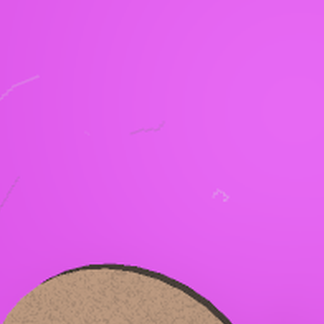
pixel 195,190 depth value	0.133 m
pixel 17,18 / pixel 204,262 distance	0.083 m
straight-line distance pixel 7,27 to pixel 5,238	0.061 m
